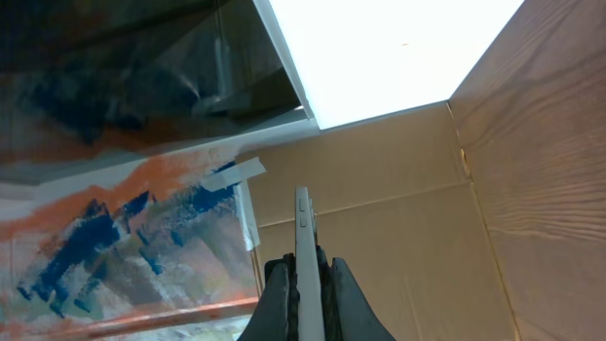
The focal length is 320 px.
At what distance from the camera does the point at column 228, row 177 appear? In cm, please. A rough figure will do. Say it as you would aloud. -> Ninety-four centimetres.
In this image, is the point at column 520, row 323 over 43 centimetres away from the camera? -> Yes.
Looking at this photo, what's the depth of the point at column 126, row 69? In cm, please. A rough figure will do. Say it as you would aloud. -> One hundred centimetres.
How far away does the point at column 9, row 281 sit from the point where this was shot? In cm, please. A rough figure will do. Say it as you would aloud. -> One hundred centimetres.
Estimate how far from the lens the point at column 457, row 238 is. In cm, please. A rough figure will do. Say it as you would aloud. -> Seventy-nine centimetres.
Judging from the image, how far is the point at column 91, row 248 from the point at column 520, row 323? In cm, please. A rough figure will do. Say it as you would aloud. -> One hundred eighteen centimetres.
